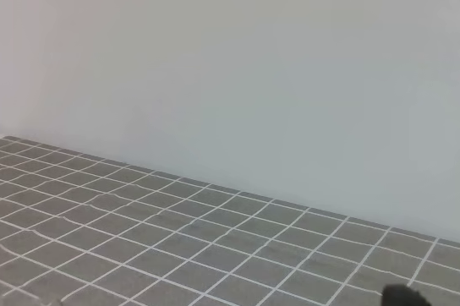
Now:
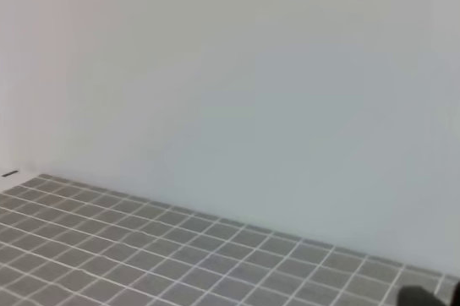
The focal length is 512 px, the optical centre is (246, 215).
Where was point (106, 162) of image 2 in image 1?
[80, 119]
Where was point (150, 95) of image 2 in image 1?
[131, 30]
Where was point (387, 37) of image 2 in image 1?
out of view
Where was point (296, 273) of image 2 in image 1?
[301, 243]
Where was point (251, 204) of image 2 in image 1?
[248, 165]
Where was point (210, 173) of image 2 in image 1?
[201, 128]
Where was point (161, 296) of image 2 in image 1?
[129, 263]
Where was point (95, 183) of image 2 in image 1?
[67, 145]
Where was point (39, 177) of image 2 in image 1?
[4, 139]
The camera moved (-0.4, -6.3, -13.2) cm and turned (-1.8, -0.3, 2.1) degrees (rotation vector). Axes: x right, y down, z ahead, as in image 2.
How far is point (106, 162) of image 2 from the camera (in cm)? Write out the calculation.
In image 1: (80, 119)
Lens distortion: small
With the camera's turn undone = (80, 119) rotated by (1.8, 0.3, -2.1) degrees = (78, 109)
Parallax in y = 109 - 162 = -53 px
Pixels from centre = 109 - 215 = -106 px
Depth = (focal length * move down - pixels from centre * move ahead) / parallax = (512 * (-6.3) - (-106) * (-13.2)) / (-53) = (-3225.6 - 1399.2) / (-53) = -4624.8 / (-53) = 87.3 cm
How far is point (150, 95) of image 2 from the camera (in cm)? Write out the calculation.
In image 1: (131, 30)
Lens distortion: small
With the camera's turn undone = (131, 30) rotated by (1.8, 0.3, -2.1) degrees = (125, 16)
Parallax in y = 16 - 95 = -79 px
Pixels from centre = 16 - 215 = -199 px
Depth = (focal length * move down - pixels from centre * move ahead) / parallax = (512 * (-6.3) - (-199) * (-13.2)) / (-79) = (-3225.6 - 2626.8) / (-79) = -5852.4 / (-79) = 74.1 cm
